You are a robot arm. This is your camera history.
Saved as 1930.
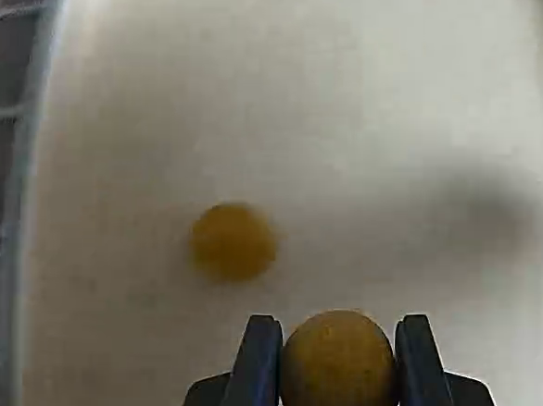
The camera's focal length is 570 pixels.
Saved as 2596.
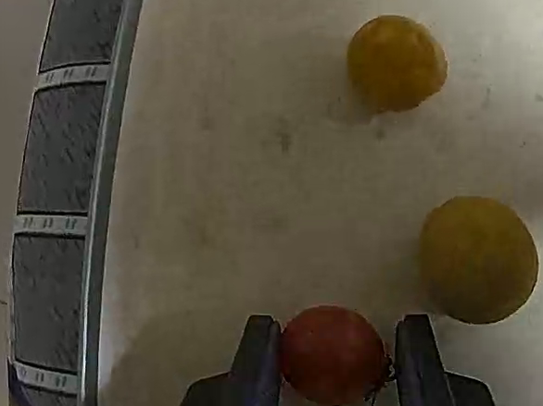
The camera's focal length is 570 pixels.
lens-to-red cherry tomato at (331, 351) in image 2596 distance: 11.2 centimetres.
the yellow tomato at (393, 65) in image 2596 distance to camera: 12.6 centimetres.
